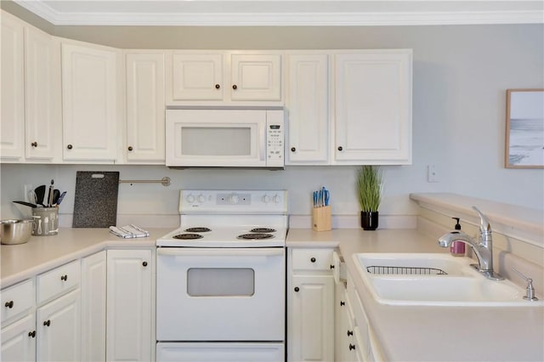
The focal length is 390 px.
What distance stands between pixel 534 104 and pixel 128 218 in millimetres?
2882

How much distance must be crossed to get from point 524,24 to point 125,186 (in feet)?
9.71

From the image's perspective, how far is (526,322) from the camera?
1046 millimetres

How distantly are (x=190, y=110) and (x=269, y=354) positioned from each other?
1516 millimetres

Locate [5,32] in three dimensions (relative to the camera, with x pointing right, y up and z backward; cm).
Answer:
(-131, 73, -193)

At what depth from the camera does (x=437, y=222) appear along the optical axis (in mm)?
2322

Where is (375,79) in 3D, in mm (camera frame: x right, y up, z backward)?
(637, 627, -2420)

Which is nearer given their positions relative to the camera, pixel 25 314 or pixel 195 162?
pixel 25 314

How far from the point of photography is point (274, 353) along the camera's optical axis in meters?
2.20

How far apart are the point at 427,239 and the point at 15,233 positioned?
2.29 m

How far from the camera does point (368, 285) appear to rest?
1.33 m

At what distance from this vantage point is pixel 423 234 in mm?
2521

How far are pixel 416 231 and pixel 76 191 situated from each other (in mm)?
2367

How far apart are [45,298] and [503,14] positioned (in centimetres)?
316

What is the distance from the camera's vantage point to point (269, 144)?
2.39 meters

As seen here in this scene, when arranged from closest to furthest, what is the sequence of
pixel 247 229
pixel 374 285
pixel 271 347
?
1. pixel 374 285
2. pixel 271 347
3. pixel 247 229

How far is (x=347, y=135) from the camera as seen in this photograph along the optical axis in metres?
2.46

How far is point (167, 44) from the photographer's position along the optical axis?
108 inches

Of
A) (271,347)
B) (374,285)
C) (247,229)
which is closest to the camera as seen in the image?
(374,285)

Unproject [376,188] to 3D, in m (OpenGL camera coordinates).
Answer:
(0.72, -0.05, -2.67)

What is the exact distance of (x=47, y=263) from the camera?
1735 mm

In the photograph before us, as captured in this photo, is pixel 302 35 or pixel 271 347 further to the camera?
pixel 302 35

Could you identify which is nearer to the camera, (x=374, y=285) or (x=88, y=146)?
(x=374, y=285)
